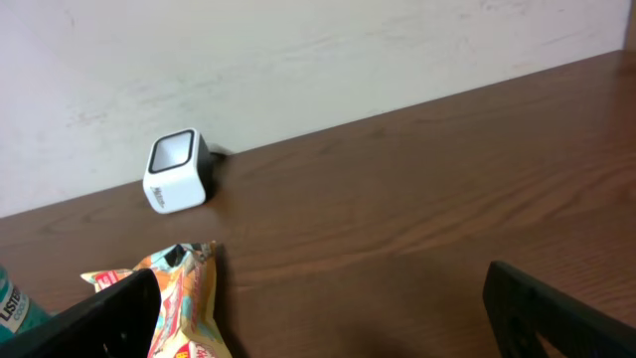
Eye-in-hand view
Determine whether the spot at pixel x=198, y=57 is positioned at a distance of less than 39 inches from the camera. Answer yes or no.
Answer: Yes
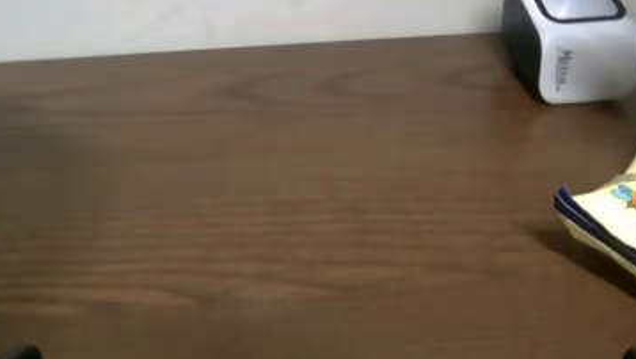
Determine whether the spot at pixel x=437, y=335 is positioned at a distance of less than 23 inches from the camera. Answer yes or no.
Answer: Yes
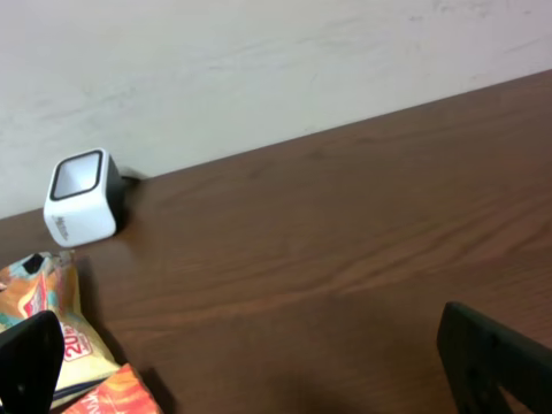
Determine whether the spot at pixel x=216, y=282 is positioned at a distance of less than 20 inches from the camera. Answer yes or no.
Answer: Yes
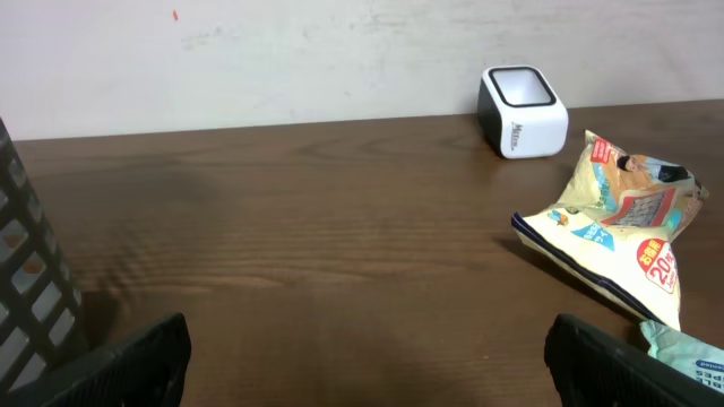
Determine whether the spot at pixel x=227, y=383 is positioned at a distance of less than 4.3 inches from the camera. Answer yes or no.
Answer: No
